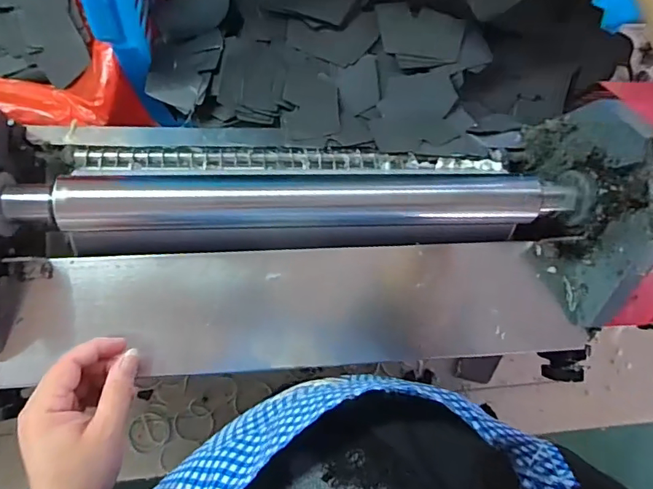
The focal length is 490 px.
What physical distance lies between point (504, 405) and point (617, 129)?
14.93 inches

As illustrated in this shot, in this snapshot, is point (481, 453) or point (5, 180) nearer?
point (481, 453)

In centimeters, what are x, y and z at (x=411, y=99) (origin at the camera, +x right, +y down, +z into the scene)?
(8.7, -15.2, 52.4)

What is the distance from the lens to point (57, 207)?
0.342 m

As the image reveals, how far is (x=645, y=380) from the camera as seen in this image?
655mm

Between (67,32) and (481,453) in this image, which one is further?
(67,32)

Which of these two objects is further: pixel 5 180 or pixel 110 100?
pixel 110 100

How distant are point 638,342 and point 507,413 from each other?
0.193 metres

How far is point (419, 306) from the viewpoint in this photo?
0.676 metres

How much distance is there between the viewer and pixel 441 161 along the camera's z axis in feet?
1.569

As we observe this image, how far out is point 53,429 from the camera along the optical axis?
30.1 centimetres

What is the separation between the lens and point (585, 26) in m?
0.556

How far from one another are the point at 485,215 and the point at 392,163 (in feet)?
0.315

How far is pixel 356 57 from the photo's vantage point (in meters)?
0.513

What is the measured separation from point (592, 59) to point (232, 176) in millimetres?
428

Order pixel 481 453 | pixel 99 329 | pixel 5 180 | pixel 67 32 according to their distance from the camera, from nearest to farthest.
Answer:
1. pixel 481 453
2. pixel 5 180
3. pixel 99 329
4. pixel 67 32

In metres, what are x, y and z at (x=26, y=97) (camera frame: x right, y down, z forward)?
(-0.302, -0.148, 0.469)

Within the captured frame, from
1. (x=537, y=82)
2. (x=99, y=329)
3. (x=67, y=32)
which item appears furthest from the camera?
(x=537, y=82)

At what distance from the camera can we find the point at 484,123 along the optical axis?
0.533 meters

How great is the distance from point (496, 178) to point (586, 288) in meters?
0.128

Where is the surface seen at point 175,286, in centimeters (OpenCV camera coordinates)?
(-13.5, 3.8, 42.8)

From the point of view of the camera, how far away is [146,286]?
0.408 metres

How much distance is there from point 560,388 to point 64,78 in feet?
2.369
